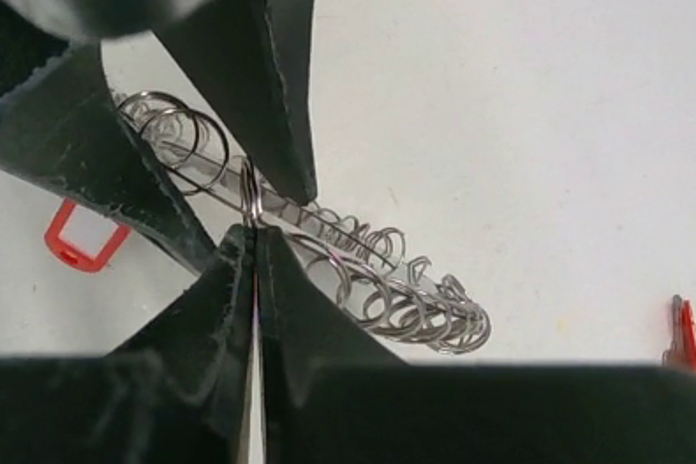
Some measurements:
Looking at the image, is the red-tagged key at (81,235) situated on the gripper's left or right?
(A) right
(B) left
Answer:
B
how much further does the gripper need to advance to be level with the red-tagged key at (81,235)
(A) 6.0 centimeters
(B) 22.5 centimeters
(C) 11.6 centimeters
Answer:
A
